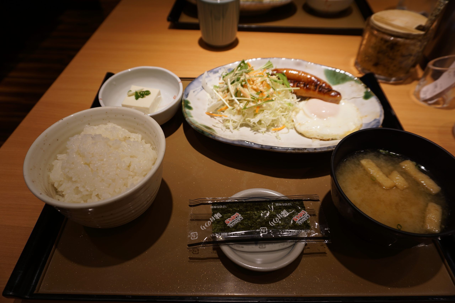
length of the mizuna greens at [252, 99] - 0.125 m
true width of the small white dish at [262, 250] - 0.070 m
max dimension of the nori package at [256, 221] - 0.123 m
